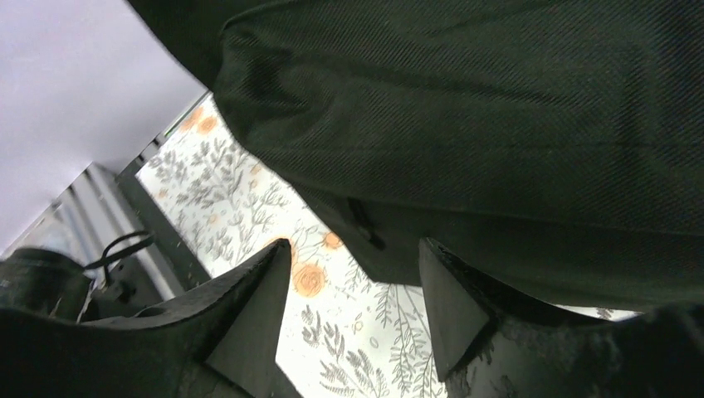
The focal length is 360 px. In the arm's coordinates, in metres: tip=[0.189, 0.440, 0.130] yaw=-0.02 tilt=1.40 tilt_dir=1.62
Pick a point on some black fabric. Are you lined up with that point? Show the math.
Black fabric: pixel (497, 118)
Going straight down, the gripper lands at: (422, 310)
Offset right in the picture ≈ 0.062 m
Offset up in the picture ≈ 0.011 m
Picture right, in the arm's axes = (cos(yaw), sin(yaw)) = (cos(-0.02), sin(-0.02)) = (1.000, -0.020)
Picture up, in the arm's axes = (-sin(yaw), cos(yaw)) = (0.020, 1.000)
Move = offset right × picture right + offset up × picture up = 0.062 × (1.000, -0.020) + 0.011 × (0.020, 1.000) = (0.062, 0.010) m
New position = tip + move = (0.189, 0.440) + (0.062, 0.010) = (0.251, 0.450) m
Distance to move = √(0.062² + 0.010²) = 0.063 m
Lined up (within 0.02 m)? 0.063 ≥ 0.02, so no
